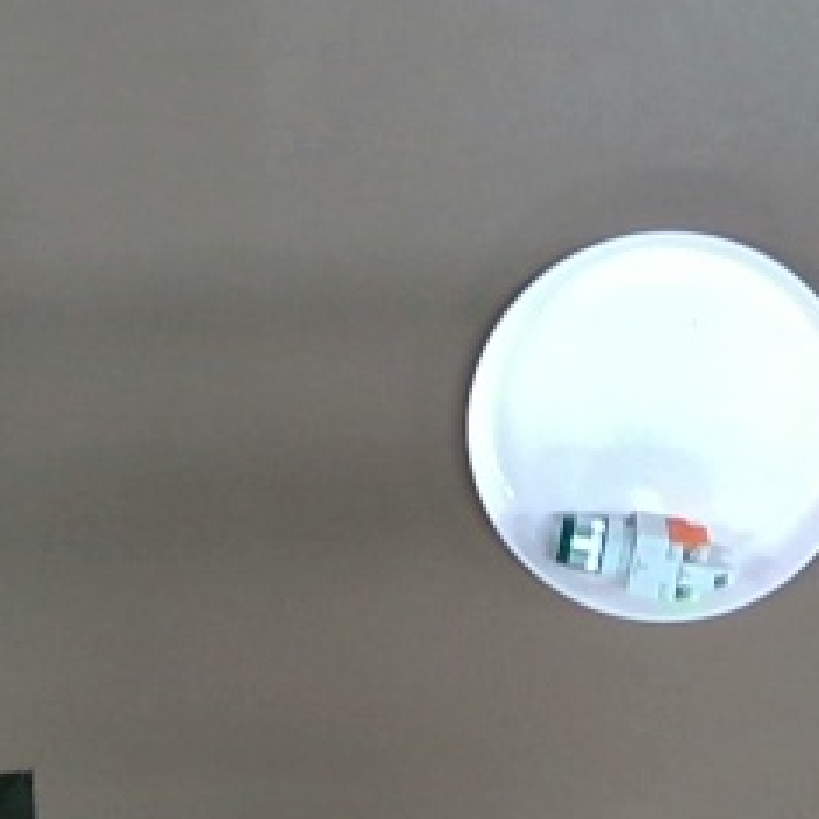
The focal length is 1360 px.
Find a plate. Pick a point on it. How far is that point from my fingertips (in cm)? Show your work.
Where the fingertips would meet: pixel (436, 789), depth: about 16.4 cm
Plate: pixel (670, 376), depth: about 64.0 cm
Ahead = object depth - fingertip depth = 64.0 - 16.4 = 47.6 cm
Right of the fingertips: about 7.9 cm
Down from the fingertips: about -2.2 cm
Straight-line distance = sqrt(ahead^2 + right^2 + down^2) = sqrt(47.6^2 + 7.9^2 + (-2.2)^2) = 48.3 cm
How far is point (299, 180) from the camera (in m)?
0.64
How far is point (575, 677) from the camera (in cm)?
66.3
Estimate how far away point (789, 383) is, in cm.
63.8
